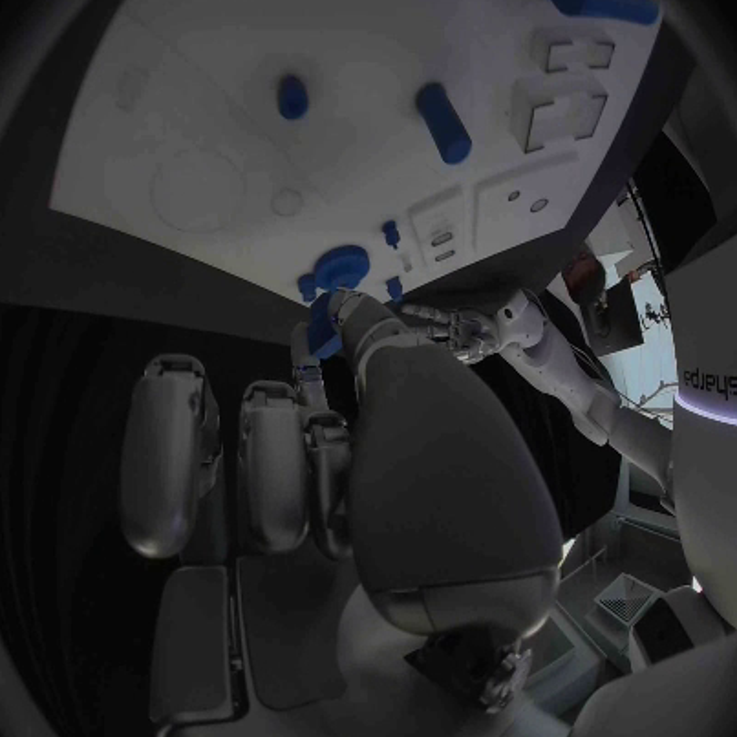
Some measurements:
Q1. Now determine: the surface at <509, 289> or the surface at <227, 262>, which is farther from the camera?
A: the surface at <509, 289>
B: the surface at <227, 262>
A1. A: the surface at <509, 289>

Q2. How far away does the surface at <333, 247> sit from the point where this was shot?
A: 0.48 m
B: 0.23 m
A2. B: 0.23 m

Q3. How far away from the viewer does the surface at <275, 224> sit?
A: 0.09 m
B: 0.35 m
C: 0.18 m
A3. C: 0.18 m

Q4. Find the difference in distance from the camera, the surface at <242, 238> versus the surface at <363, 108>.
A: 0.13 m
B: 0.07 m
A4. B: 0.07 m

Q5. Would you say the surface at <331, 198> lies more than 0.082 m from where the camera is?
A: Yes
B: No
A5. A: Yes

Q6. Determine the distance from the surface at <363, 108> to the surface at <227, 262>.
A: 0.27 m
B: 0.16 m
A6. B: 0.16 m

